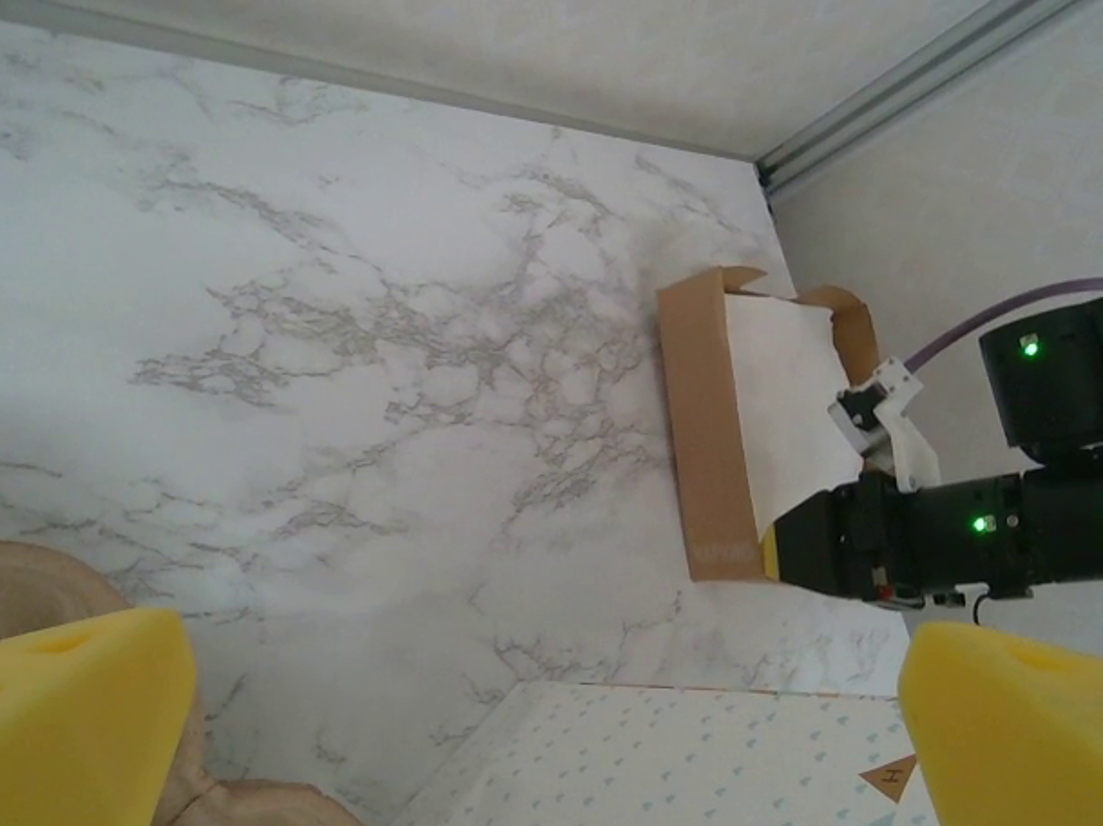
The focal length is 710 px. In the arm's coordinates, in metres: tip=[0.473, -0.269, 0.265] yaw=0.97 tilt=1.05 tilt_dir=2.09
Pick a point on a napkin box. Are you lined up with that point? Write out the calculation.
Napkin box: at (761, 426)
Where the gripper would land, going straight down: (171, 687)
Offset right in the image: about 0.350 m
Offset up in the image: about 0.189 m
Image right, in the arm's axes = (cos(yaw), sin(yaw)) = (cos(0.97), sin(0.97)) = (0.565, 0.825)
Image up, in the arm's axes = (-sin(yaw), cos(yaw)) = (-0.825, 0.565)
Move = offset right * image right + offset up * image up = 0.350 * (0.565, 0.825) + 0.189 * (-0.825, 0.565) = (0.042, 0.396) m
Goal = tip + move = (0.473, -0.269) + (0.042, 0.396) = (0.515, 0.127) m
Distance to move = sqrt(0.042^2 + 0.396^2) = 0.398 m
Lined up (within 0.02 m)? 0.398 >= 0.02, so no
